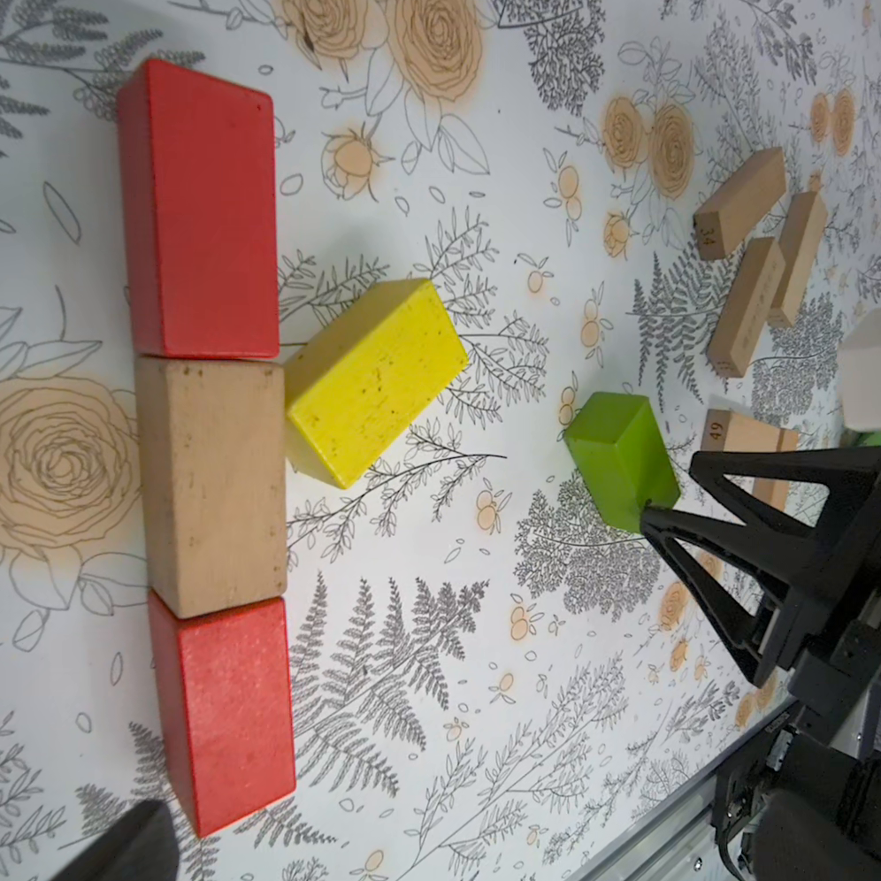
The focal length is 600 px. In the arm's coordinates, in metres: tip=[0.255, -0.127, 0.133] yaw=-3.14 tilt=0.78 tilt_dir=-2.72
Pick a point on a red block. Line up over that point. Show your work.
Red block: at (196, 146)
Where the gripper would land: (237, 643)
Error right in the picture ~ -0.004 m
Error up in the picture ~ 0.113 m
Picture right, in the arm's axes = (cos(yaw), sin(yaw)) = (cos(-3.14), sin(-3.14)) = (-1.000, -0.002)
Picture up, in the arm's axes = (-sin(yaw), cos(yaw)) = (0.002, -1.000)
Move = error right * picture right + error up * picture up = -0.004 * (-1.000, -0.002) + 0.113 * (0.002, -1.000) = (0.004, -0.113) m
Target = tip + move = (0.255, -0.127) + (0.004, -0.113) = (0.259, -0.240) m
Distance to move = sqrt(0.004**2 + (-0.113)**2) = 0.113 m
Lined up before moving (within 0.02 m)? 0.113 >= 0.02, so no
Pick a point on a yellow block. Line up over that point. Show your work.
Yellow block: at (386, 356)
Where the gripper would land: (237, 643)
Error right in the picture ~ 0.046 m
Error up in the picture ~ 0.071 m
Picture right, in the arm's axes = (cos(yaw), sin(yaw)) = (cos(-3.14), sin(-3.14)) = (-1.000, -0.002)
Picture up, in the arm's axes = (-sin(yaw), cos(yaw)) = (0.002, -1.000)
Move = error right * picture right + error up * picture up = 0.046 * (-1.000, -0.002) + 0.071 * (0.002, -1.000) = (-0.046, -0.071) m
Target = tip + move = (0.255, -0.127) + (-0.046, -0.071) = (0.209, -0.198) m
Distance to move = sqrt((-0.046)**2 + (-0.071)**2) = 0.085 m
Lined up before moving (within 0.02 m)? 0.085 >= 0.02, so no
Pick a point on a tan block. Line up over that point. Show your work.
Tan block: at (209, 408)
Where the gripper would land: (237, 643)
Error right in the picture ~ -0.005 m
Error up in the picture ~ 0.058 m
Picture right, in the arm's axes = (cos(yaw), sin(yaw)) = (cos(-3.14), sin(-3.14)) = (-1.000, -0.002)
Picture up, in the arm's axes = (-sin(yaw), cos(yaw)) = (0.002, -1.000)
Move = error right * picture right + error up * picture up = -0.005 * (-1.000, -0.002) + 0.058 * (0.002, -1.000) = (0.005, -0.058) m
Target = tip + move = (0.255, -0.127) + (0.005, -0.058) = (0.260, -0.185) m
Distance to move = sqrt(0.005**2 + (-0.058)**2) = 0.058 m
Lined up before moving (within 0.02 m)? 0.058 >= 0.02, so no
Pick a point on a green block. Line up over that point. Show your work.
Green block: at (616, 444)
Where the gripper would land: (237, 643)
Error right in the picture ~ 0.165 m
Error up in the picture ~ 0.038 m
Picture right, in the arm's axes = (cos(yaw), sin(yaw)) = (cos(-3.14), sin(-3.14)) = (-1.000, -0.002)
Picture up, in the arm's axes = (-sin(yaw), cos(yaw)) = (0.002, -1.000)
Move = error right * picture right + error up * picture up = 0.165 * (-1.000, -0.002) + 0.038 * (0.002, -1.000) = (-0.165, -0.038) m
Target = tip + move = (0.255, -0.127) + (-0.165, -0.038) = (0.090, -0.165) m
Distance to move = sqrt((-0.165)**2 + (-0.038)**2) = 0.169 m
Lined up before moving (within 0.02 m)? 0.169 >= 0.02, so no
